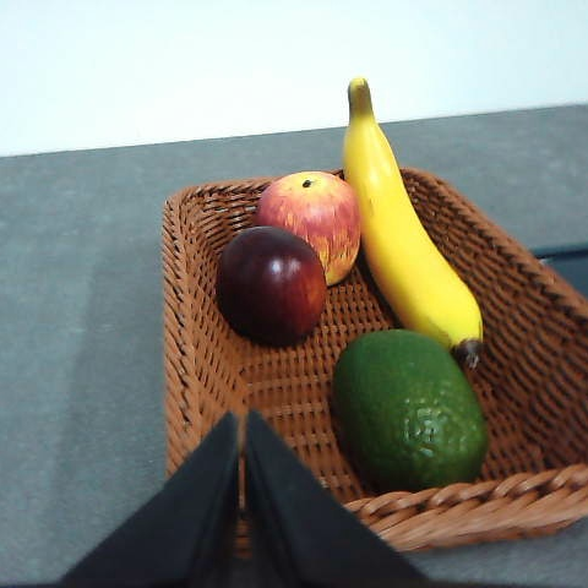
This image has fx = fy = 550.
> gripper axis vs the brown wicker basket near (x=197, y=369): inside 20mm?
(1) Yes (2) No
2
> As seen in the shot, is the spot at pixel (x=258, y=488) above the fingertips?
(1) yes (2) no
2
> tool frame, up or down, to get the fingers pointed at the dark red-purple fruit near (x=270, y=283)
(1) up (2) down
2
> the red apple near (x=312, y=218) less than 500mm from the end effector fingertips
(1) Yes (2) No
1
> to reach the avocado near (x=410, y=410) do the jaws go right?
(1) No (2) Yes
2
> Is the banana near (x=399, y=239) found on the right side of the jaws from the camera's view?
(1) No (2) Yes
2
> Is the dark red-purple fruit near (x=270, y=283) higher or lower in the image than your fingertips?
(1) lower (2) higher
2
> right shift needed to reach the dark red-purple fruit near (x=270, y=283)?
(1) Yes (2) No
1
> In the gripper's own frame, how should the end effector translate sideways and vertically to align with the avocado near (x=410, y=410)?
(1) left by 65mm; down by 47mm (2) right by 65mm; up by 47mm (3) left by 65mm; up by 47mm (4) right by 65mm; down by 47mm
4
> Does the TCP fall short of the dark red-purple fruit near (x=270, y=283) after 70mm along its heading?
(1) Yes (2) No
1
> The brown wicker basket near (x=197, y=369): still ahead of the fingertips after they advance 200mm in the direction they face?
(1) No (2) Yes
1
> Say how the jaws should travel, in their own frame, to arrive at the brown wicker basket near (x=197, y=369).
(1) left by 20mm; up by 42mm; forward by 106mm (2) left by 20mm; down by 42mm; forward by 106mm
2
